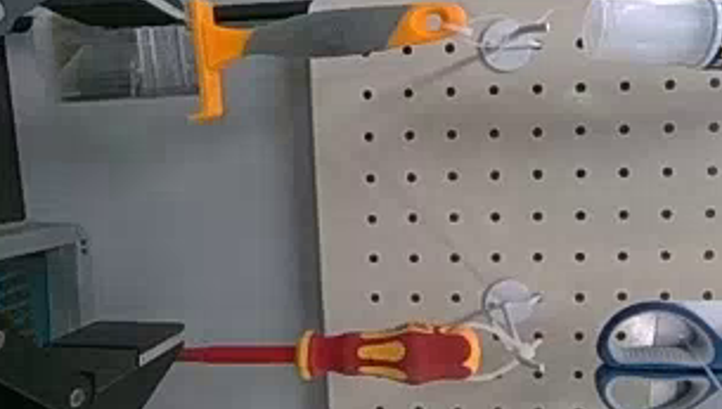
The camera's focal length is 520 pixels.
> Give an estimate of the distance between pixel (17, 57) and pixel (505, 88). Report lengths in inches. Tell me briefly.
Pixel (505, 88) lies at a distance from pixel (17, 57) of about 15.0 inches.
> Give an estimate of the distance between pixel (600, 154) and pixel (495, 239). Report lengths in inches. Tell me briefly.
Pixel (495, 239) lies at a distance from pixel (600, 154) of about 3.6 inches.
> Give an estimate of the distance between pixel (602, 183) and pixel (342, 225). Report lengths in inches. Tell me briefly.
Pixel (342, 225) lies at a distance from pixel (602, 183) of about 7.2 inches.
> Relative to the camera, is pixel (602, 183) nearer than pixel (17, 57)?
yes
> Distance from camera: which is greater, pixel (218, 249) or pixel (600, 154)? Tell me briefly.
When pixel (218, 249) and pixel (600, 154) are compared by camera distance, the farther is pixel (218, 249).
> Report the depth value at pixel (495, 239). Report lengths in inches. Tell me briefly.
Relative to the camera, pixel (495, 239) sits at a depth of 13.9 inches.
